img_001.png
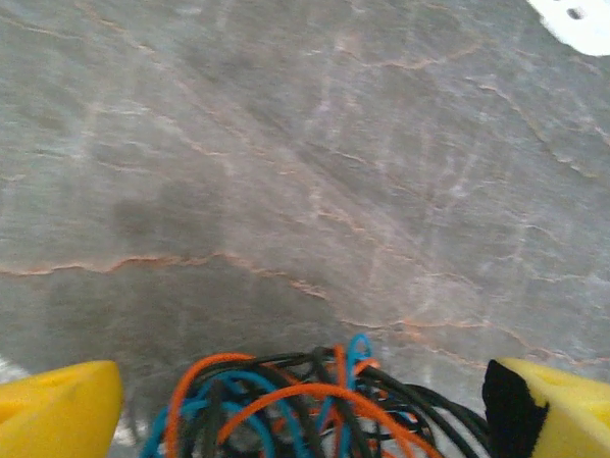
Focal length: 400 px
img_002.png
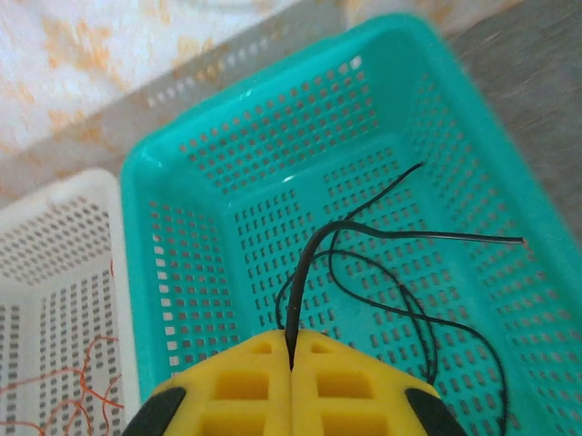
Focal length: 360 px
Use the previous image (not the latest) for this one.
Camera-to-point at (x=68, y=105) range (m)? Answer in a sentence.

Measured from the camera, the point at (x=68, y=105) is 0.114 m away.

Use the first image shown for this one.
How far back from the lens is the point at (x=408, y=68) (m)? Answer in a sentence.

As far as I can tell, the point at (x=408, y=68) is 0.148 m from the camera.

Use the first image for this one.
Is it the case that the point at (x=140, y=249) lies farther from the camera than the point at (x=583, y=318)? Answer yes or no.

no

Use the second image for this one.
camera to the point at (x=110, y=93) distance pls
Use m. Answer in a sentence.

In camera coordinates, the point at (x=110, y=93) has a depth of 0.323 m.

